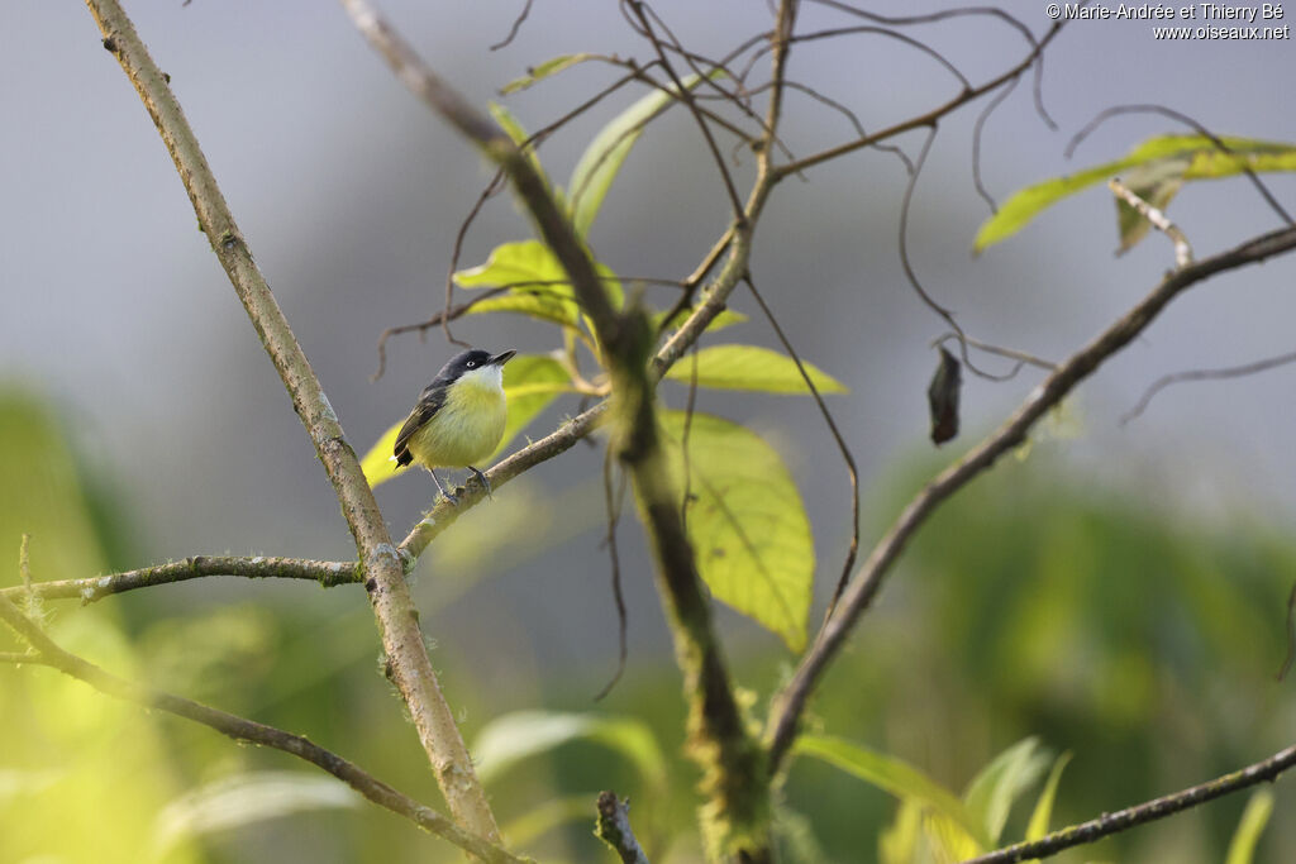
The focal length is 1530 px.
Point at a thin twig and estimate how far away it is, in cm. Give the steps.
Position in the image: (835, 439)
Opposite edges: (748, 276), (830, 615)
Span in pixels = sqrt((830 - 748)**2 + (615 - 276)**2) = 349 px
Real span ~ 14.7 cm
Depth = focal length * real span / span in pixels = 1530 * 14.7 / 349 = 64.4 cm
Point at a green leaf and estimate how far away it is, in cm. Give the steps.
Position in the image: (744, 523)
Opposite edges: (695, 414), (801, 649)
Span in pixels = sqrt((801 - 695)**2 + (649 - 414)**2) = 258 px
Real span ~ 13.1 cm
Depth = focal length * real span / span in pixels = 1530 * 13.1 / 258 = 77.7 cm
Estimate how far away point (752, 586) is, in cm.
77.2
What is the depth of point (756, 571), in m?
0.773
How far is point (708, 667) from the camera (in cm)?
49.8
